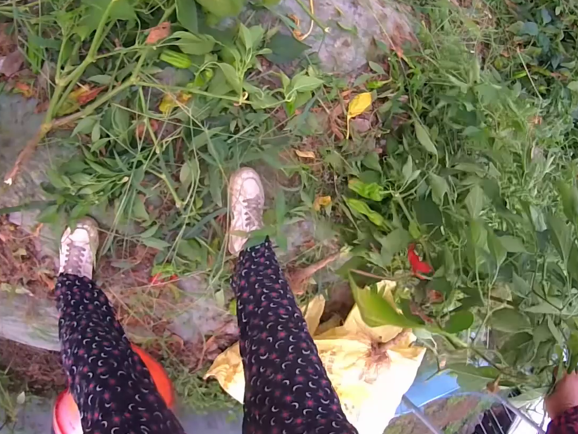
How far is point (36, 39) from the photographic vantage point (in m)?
0.403

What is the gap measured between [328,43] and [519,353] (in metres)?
0.746

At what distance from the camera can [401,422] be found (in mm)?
3867

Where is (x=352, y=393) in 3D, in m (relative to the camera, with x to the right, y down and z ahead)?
(0.225, 0.609, 1.004)

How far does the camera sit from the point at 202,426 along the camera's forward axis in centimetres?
104.9

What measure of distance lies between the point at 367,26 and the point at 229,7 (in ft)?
1.303

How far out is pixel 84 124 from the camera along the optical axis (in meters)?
0.511

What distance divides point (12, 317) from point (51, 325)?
123 mm

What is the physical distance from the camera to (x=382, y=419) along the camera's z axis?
3.790ft

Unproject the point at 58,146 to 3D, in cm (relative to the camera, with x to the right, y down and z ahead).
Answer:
(-46.4, -15.5, 53.0)

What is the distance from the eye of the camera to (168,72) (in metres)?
0.584

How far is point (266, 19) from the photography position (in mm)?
583

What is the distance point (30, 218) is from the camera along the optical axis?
553 mm

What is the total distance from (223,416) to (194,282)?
0.649 meters

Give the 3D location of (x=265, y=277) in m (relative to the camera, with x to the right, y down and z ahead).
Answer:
(-0.049, 0.124, 0.666)

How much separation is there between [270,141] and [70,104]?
0.444 m

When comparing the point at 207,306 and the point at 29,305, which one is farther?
the point at 207,306

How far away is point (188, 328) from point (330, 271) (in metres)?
0.477

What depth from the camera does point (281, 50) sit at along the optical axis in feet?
2.086

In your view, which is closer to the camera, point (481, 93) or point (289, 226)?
point (481, 93)
